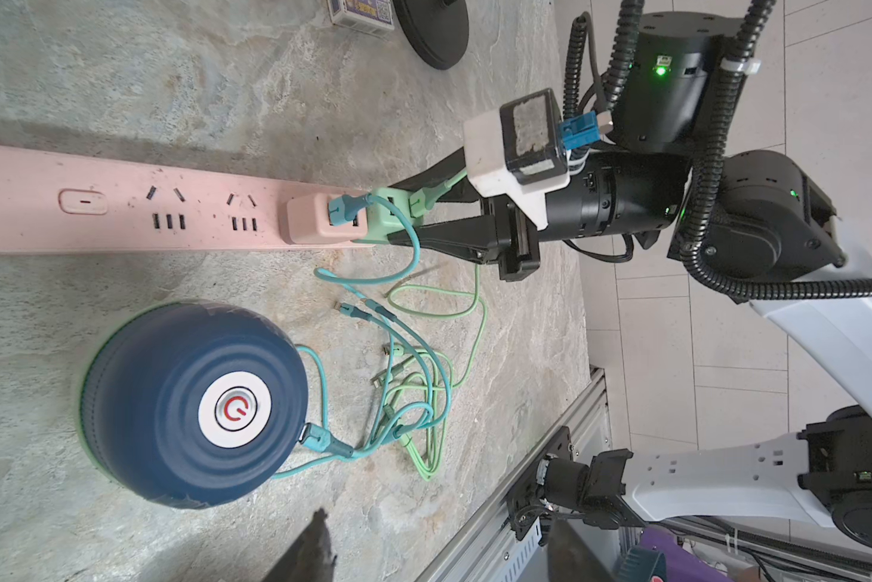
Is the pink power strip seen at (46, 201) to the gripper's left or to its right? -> left
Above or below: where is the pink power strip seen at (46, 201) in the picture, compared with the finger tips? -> above
